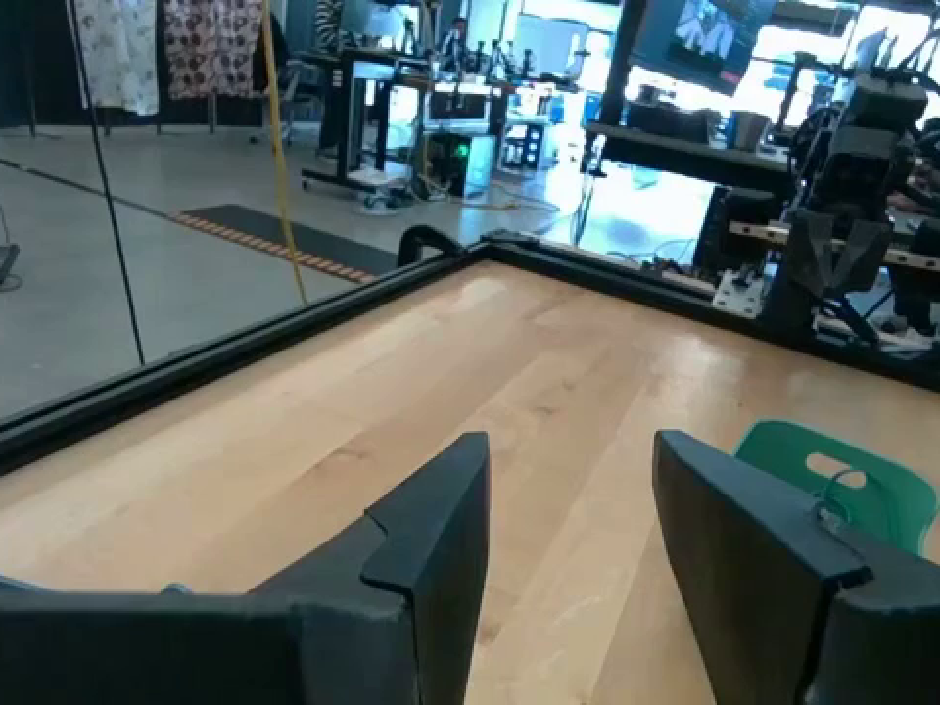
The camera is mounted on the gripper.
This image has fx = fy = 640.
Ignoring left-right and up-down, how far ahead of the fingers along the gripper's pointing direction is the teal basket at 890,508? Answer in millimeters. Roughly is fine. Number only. 213
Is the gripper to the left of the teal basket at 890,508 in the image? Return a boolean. true
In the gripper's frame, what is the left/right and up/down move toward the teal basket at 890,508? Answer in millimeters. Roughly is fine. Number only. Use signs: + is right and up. (206, -148)
